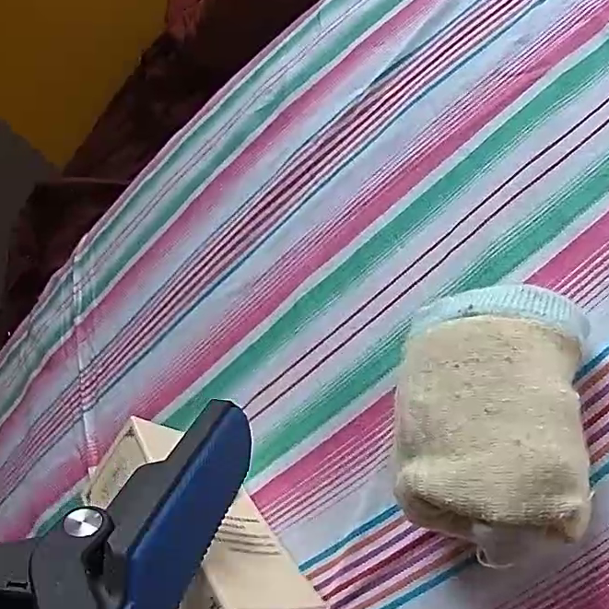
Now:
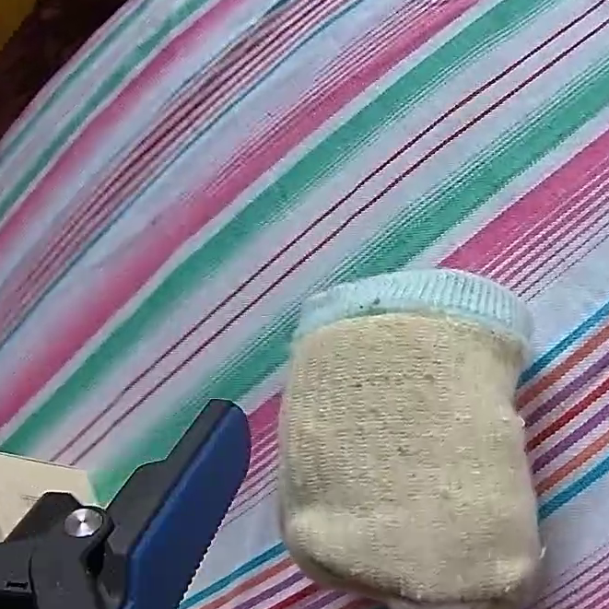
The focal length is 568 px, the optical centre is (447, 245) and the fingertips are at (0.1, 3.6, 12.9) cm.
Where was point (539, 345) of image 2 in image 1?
[596, 345]
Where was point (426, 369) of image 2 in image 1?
[506, 354]
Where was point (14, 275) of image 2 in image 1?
[148, 305]
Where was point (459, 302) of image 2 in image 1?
[531, 307]
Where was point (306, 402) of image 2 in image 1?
[416, 380]
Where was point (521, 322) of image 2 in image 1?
[578, 323]
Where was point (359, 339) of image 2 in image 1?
[457, 333]
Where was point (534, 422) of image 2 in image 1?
[591, 405]
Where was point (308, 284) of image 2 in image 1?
[417, 302]
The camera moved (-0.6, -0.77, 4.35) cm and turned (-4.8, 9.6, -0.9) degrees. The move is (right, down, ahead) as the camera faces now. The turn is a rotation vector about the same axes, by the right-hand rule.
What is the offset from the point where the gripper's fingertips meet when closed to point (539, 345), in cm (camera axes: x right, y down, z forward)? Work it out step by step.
In image 1: (596, 345)
Lens distortion: small
Without the rotation = (596, 345) rotated by (4.8, -9.6, 0.9) degrees = (495, 296)
Disparity in y = 296 - 345 = -49 px
Pixels from centre = 296 - 245 = 51 px
Depth = (focal length * move down - pixels from centre * move ahead) / disparity = (568 * (-0.77) - 51 * 4.35) / (-49) = (-437.36 - 221.85) / (-49) = -659.21 / (-49) = 13.5 cm
Right of the camera = (x - centre x) * depth / focal length = (539 - 447) * 13.5 / 568 = 2.2 cm
Down from the camera = (y - centre y) * depth / focal length = (345 - 245) * 13.5 / 568 = 2.4 cm
Offset = (right, down, depth) - fingertips = (2.2, 2.4, 13.5) - (0.1, 3.6, 12.9) = (2.1, -1.2, 0.6) cm
Between the fingers? maybe
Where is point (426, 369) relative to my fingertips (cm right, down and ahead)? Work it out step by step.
In image 1: (506, 354)
Lens distortion: small
Without the rotation = (506, 354) rotated by (4.8, -9.6, 0.9) degrees = (409, 305)
Disparity in y = 305 - 369 = -64 px
Pixels from centre = 305 - 245 = 60 px
Depth = (focal length * move down - pixels from centre * move ahead) / disparity = (568 * (-0.77) - 60 * 4.35) / (-64) = (-437.36 - 261) / (-64) = -698.36 / (-64) = 10.9 cm
Right of the camera = (x - centre x) * depth / focal length = (426 - 447) * 10.9 / 568 = -0.4 cm
Down from the camera = (y - centre y) * depth / focal length = (369 - 245) * 10.9 / 568 = 2.4 cm
Offset = (right, down, depth) - fingertips = (-0.4, 2.4, 10.9) - (0.1, 3.6, 12.9) = (-0.5, -1.2, -2.0) cm
Between the fingers? maybe
